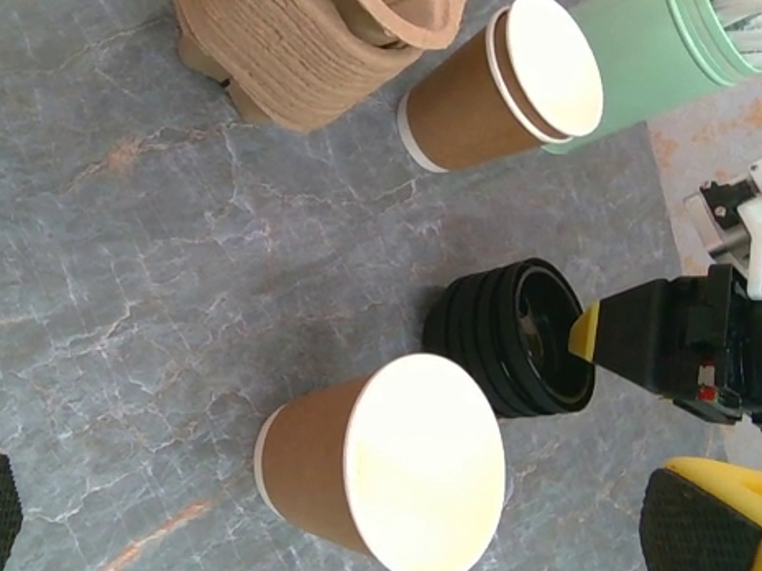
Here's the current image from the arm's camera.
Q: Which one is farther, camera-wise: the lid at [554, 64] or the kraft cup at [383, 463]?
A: Looks like the lid.
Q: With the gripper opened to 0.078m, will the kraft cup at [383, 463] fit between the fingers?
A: Nope.
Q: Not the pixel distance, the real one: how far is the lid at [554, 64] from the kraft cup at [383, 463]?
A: I get 24.9cm.
